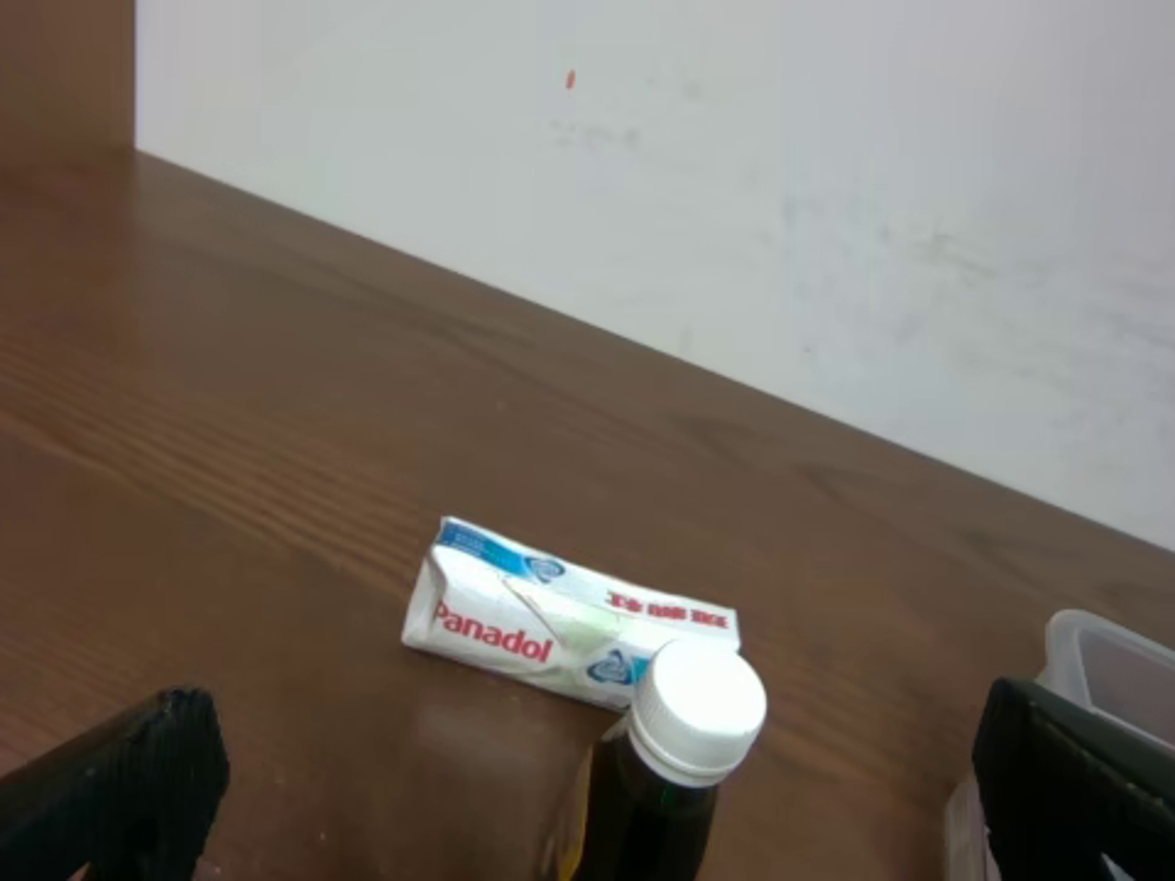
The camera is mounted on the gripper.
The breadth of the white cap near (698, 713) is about 3 centimeters.
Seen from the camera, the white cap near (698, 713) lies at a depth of 18 centimeters.
